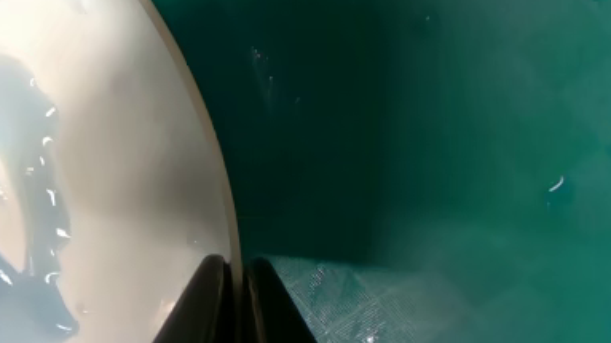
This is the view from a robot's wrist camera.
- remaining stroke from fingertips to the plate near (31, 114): 3.0 cm
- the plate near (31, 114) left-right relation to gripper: left
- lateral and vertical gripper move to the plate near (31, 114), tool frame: 4.5 cm left and 2.0 cm up
